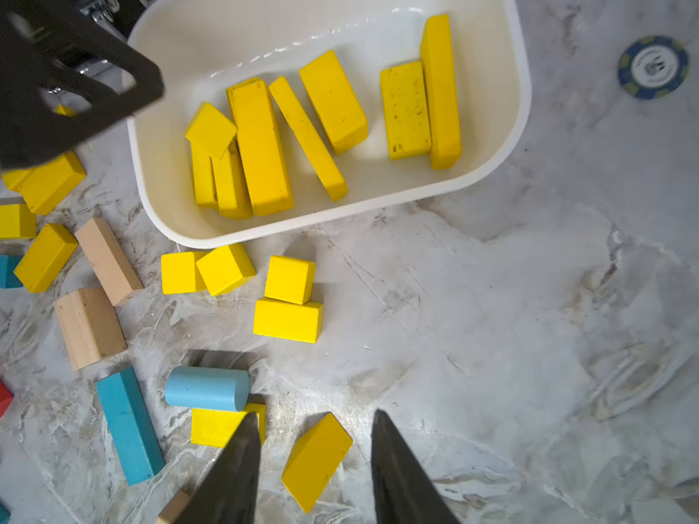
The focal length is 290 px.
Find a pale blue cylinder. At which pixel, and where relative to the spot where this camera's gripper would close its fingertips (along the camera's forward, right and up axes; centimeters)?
(207, 387), offset (12.5, -10.2, -4.2)

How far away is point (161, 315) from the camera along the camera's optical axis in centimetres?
25.0

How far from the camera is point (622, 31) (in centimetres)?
23.1

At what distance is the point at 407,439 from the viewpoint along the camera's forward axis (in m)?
0.239

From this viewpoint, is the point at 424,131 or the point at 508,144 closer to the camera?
the point at 508,144

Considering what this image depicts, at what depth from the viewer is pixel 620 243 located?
0.757 feet

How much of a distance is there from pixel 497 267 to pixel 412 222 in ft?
0.227

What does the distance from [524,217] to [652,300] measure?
9.8 centimetres

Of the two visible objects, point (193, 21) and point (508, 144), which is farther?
point (193, 21)

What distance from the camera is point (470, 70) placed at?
21.0 cm

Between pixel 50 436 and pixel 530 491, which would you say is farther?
pixel 50 436

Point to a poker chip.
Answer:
[653,66]

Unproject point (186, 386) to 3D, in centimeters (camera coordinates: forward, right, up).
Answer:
(22.0, -13.1, -9.2)

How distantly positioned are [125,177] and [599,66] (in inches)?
15.47

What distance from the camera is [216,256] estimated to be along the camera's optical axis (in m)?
0.217

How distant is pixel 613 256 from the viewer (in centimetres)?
23.1

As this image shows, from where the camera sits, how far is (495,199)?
0.771ft

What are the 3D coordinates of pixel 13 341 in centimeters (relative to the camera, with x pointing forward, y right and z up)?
(25.9, -34.0, -7.5)

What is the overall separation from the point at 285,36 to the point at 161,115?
0.377 feet
